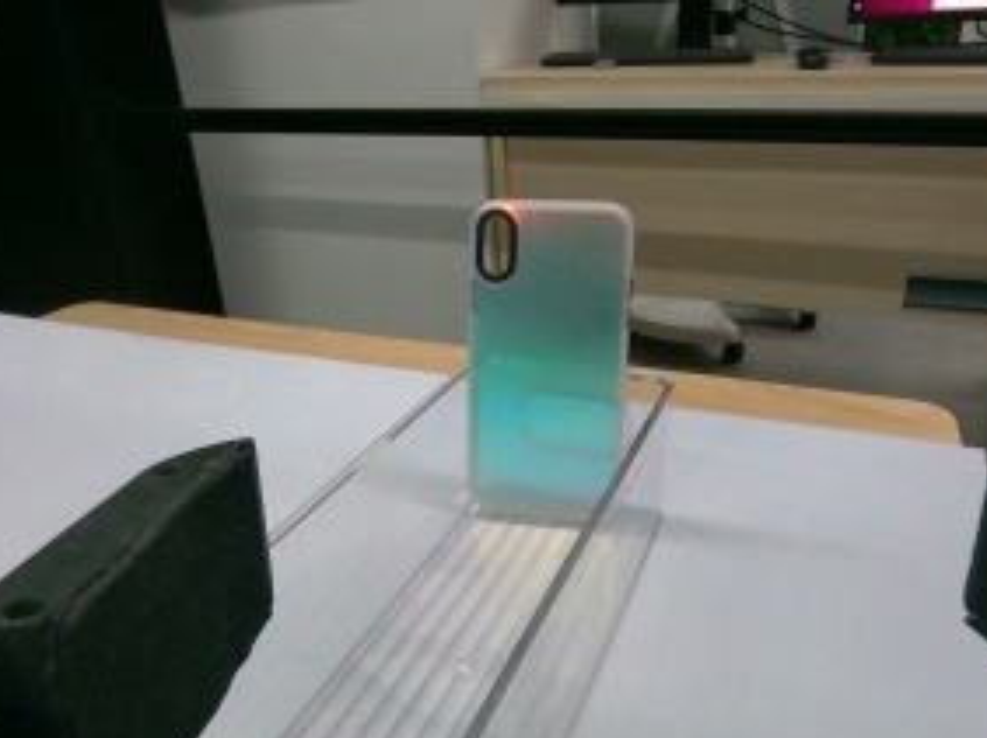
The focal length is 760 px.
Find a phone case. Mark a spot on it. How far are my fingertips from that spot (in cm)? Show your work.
Where the fingertips would meet: at (607, 476), depth ≈ 11.2 cm
Phone case: at (551, 246), depth ≈ 33.2 cm
Ahead = object depth - fingertip depth = 33.2 - 11.2 = 22.0 cm
Right of the fingertips ≈ -0.7 cm
Down from the fingertips ≈ -8.4 cm
Distance = sqrt(ahead^2 + right^2 + down^2) = sqrt(22.0^2 + (-0.7)^2 + (-8.4)^2) = 23.6 cm
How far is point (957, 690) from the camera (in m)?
0.270
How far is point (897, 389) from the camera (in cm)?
183.5
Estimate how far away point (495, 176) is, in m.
1.539
